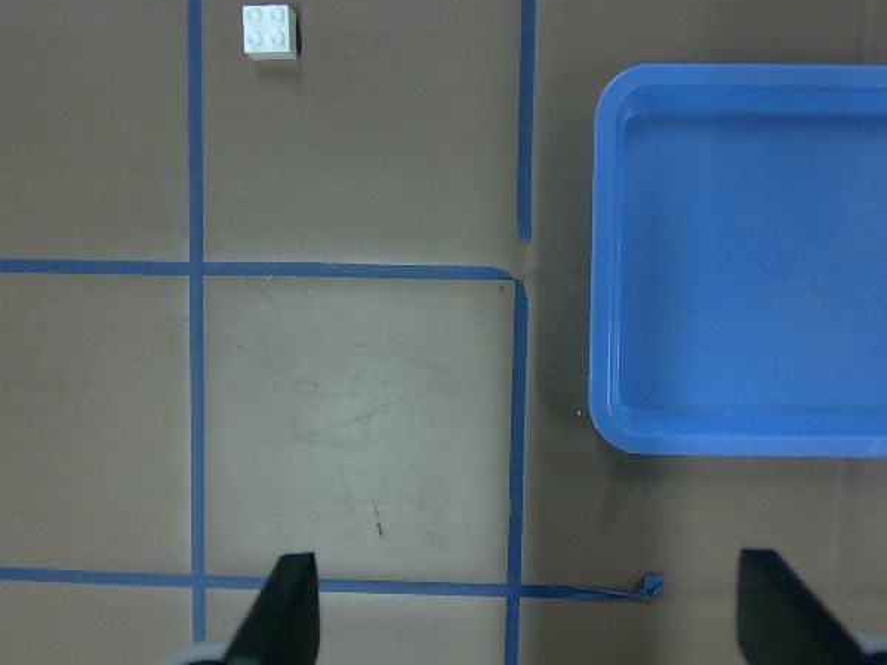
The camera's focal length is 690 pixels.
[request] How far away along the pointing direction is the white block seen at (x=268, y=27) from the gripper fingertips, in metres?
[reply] Approx. 0.345 m.
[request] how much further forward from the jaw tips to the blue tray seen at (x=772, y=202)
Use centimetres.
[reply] Approx. 34.7 cm.
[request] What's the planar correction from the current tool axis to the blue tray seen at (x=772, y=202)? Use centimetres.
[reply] 19.6 cm to the right and 9.8 cm up.
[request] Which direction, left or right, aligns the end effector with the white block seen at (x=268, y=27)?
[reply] Left.
